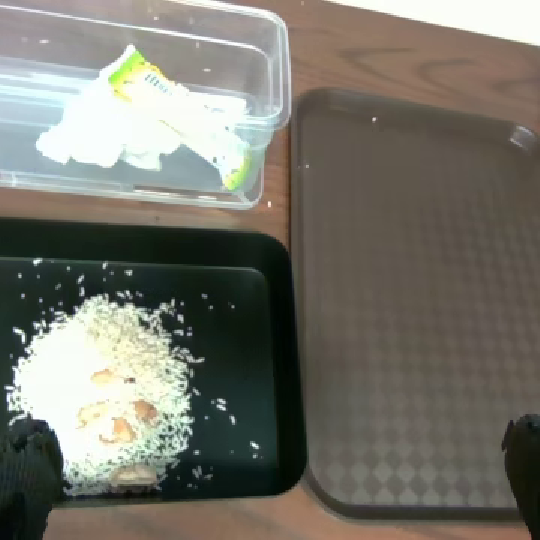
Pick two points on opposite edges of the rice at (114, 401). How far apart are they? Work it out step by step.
Actual span ≈ 13.4 cm
Edge pixels: (55, 316), (164, 473)
Span in pixels = √((164 − 55)² + (473 − 316)²) = 191 px
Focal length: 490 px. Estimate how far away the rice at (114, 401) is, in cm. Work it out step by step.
Depth = focal length × actual span ÷ span in pixels = 490 × 13.4 ÷ 191 = 34.4 cm
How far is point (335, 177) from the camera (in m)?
0.468
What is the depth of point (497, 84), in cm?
59.7
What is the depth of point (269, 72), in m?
0.406
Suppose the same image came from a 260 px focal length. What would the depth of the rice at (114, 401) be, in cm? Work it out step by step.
Depth = focal length × actual span ÷ span in pixels = 260 × 13.4 ÷ 191 = 18.2 cm
